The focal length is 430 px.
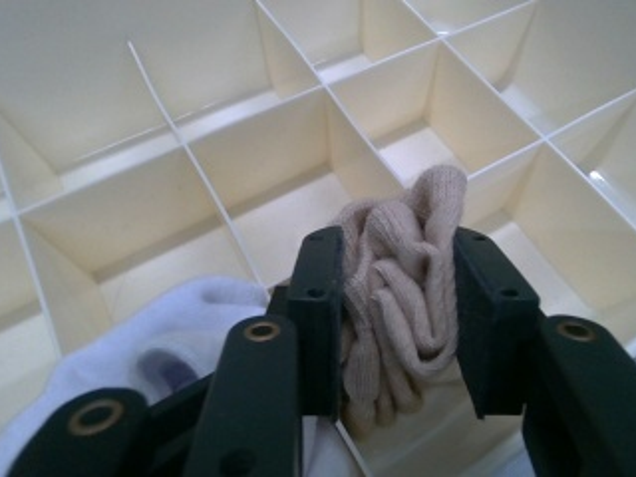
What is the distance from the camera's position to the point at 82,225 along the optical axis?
0.159 meters

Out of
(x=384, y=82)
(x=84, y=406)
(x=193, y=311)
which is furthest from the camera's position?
(x=384, y=82)

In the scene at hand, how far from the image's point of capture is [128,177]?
15.3 cm

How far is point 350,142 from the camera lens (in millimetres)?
166

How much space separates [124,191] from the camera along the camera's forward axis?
15.7 centimetres

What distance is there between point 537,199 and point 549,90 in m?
0.074

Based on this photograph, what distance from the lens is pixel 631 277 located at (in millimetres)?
143

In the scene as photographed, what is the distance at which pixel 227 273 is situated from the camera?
18.1 cm

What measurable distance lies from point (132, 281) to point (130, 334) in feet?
0.292

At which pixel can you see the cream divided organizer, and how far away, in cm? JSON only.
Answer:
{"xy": [175, 150], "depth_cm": 15.4}

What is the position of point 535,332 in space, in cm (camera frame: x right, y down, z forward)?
(3.7, 1.6, 7.0)

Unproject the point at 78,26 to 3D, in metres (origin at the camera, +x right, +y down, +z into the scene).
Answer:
(-0.090, -0.080, 0.169)

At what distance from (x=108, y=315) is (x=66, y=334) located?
1.79 inches

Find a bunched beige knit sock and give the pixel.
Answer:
(402, 299)

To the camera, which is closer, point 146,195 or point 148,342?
point 148,342

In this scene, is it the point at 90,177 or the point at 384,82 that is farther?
the point at 90,177

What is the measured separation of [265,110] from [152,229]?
6.7cm

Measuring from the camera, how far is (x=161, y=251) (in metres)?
0.186

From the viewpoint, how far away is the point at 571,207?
0.507ft
